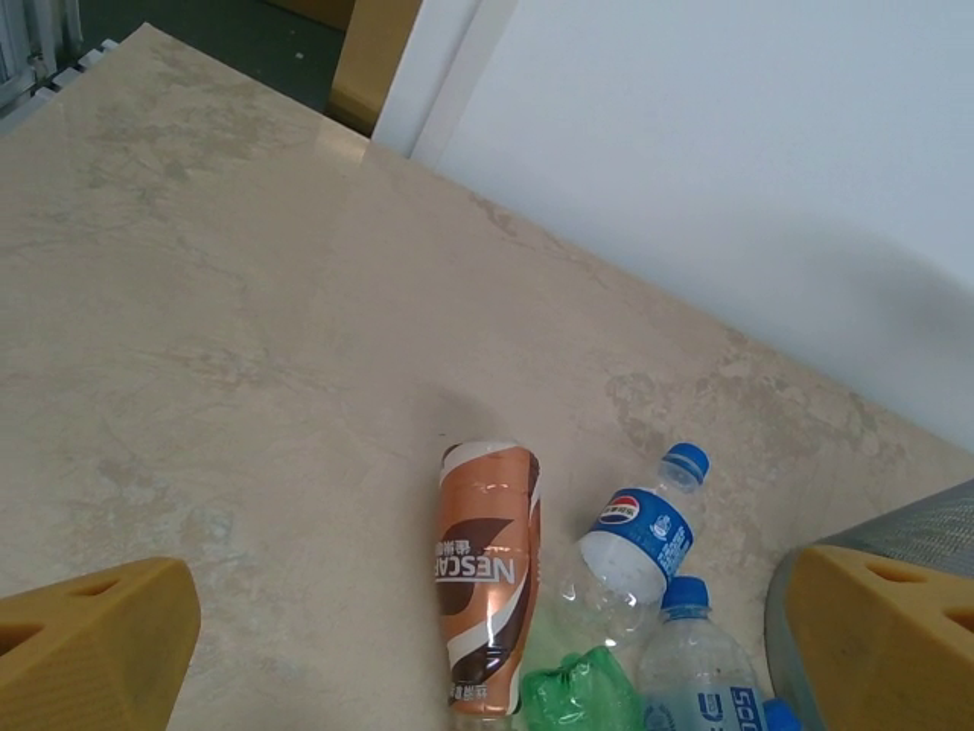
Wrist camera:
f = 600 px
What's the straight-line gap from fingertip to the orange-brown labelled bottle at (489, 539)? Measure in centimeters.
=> 22.2 cm.
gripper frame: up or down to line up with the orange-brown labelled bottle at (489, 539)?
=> Down.
